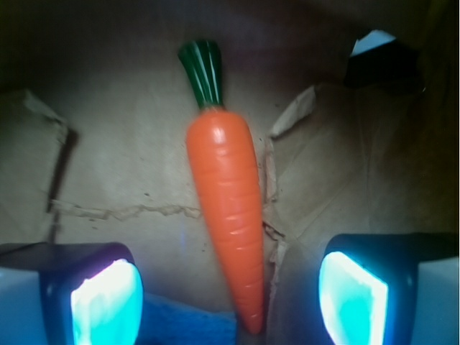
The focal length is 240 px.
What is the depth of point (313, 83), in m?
0.118
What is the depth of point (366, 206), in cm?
11.3
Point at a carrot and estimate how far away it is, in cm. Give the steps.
Location: (226, 208)
Endpoints: (197, 193), (258, 180)
Apparent size = √((258 − 197)² + (193 − 180)²) = 62 px
True size ≈ 2.6 cm
Depth = focal length × true size / apparent size = 240 × 2.6 / 62 = 10.1 cm
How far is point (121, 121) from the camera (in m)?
0.118
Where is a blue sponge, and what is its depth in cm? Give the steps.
Location: (188, 325)
Endpoints: (141, 319), (235, 319)
Apparent size = 235 − 141 = 94 px
True size ≈ 3.5 cm
Depth = focal length × true size / apparent size = 240 × 3.5 / 94 = 8.9 cm
